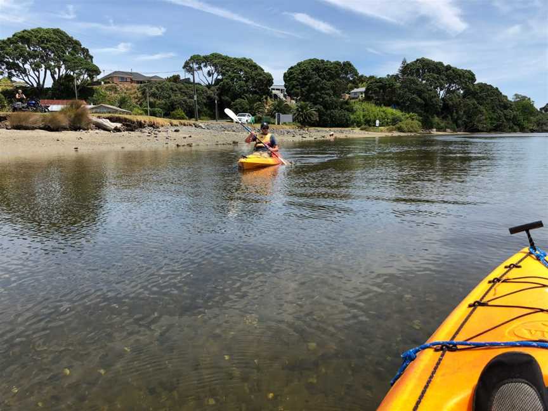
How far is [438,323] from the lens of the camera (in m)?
4.15

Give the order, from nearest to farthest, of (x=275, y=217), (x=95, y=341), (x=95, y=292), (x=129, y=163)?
(x=95, y=341), (x=95, y=292), (x=275, y=217), (x=129, y=163)

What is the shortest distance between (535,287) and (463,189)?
32.9ft

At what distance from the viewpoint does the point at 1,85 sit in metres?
60.8

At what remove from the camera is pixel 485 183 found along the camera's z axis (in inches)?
538

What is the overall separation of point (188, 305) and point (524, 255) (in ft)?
12.7

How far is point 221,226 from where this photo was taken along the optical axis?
8078 mm

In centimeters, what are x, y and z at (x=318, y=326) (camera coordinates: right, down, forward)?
(48, 131, 414)

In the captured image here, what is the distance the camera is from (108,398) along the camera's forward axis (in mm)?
3123

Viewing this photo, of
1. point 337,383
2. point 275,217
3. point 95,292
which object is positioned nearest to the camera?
point 337,383

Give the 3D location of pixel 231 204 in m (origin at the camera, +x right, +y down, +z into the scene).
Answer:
(-1.15, -0.03, 10.27)

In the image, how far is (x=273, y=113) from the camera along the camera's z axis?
227 ft

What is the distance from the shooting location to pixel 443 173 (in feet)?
55.1

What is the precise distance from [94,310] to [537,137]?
84.6 m

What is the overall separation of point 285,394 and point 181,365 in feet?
3.33

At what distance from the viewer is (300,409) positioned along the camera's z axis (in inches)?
118

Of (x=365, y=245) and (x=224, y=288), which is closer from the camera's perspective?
(x=224, y=288)

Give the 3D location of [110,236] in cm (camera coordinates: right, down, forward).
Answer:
(-315, 59, 738)

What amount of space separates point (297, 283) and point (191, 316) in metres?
1.55

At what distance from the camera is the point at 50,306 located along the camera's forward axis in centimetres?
459

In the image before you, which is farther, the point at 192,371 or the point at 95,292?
the point at 95,292

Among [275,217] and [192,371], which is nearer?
[192,371]

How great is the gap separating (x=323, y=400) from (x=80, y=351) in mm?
2372
